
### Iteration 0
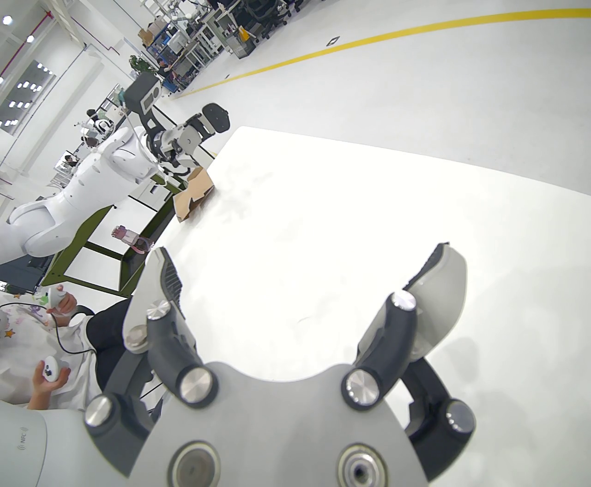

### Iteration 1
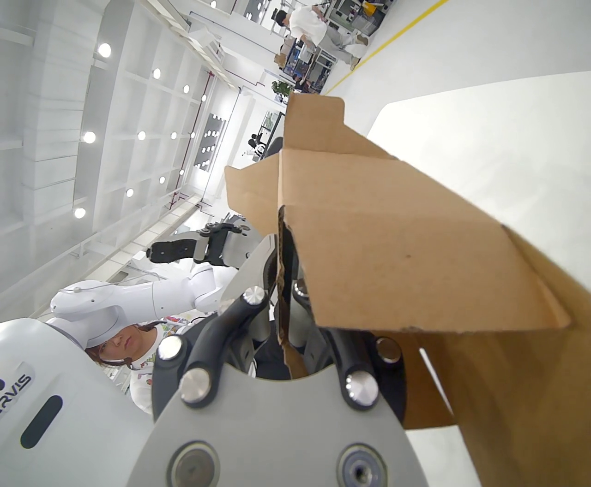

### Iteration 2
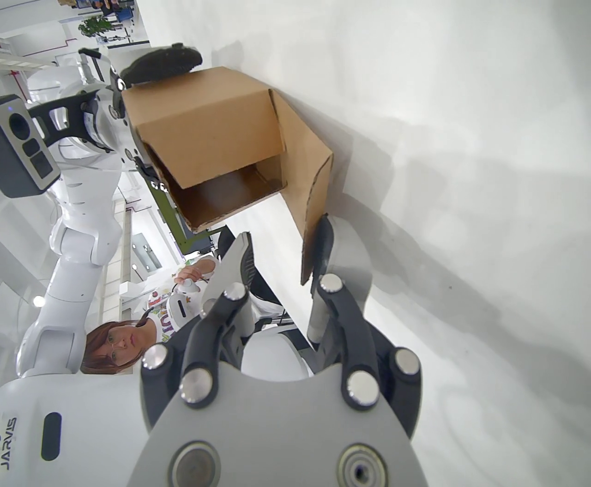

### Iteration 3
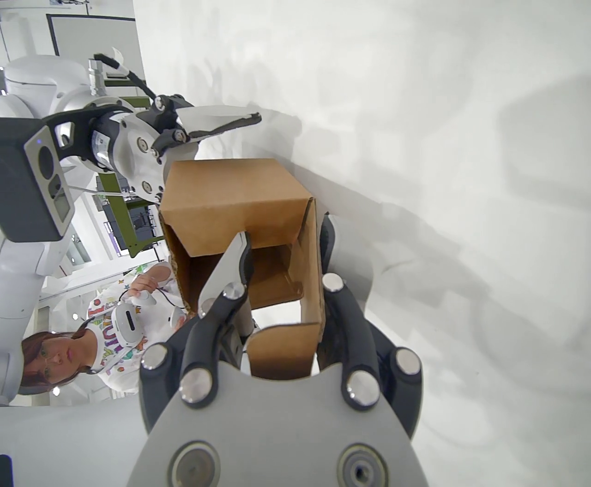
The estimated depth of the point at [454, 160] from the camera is 0.092m.
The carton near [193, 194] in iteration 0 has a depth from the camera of 0.671m.
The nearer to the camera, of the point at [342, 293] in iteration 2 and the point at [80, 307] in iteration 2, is the point at [342, 293] in iteration 2.
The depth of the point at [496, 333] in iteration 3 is 0.098m.
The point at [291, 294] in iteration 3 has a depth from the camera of 0.150m.
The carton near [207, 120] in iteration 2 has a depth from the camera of 0.116m.
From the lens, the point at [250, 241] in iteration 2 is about 0.121m away.
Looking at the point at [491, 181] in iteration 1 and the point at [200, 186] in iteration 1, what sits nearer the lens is the point at [491, 181] in iteration 1.
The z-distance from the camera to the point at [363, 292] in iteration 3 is 0.090m.
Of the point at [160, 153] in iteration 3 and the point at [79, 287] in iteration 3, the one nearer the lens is the point at [160, 153] in iteration 3.
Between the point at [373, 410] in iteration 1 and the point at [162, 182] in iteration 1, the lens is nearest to the point at [373, 410] in iteration 1.
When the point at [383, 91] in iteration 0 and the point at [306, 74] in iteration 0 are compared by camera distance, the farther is the point at [306, 74] in iteration 0.
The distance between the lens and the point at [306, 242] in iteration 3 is 0.126m.
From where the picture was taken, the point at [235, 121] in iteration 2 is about 0.124m away.
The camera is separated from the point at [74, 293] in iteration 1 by 0.438m.
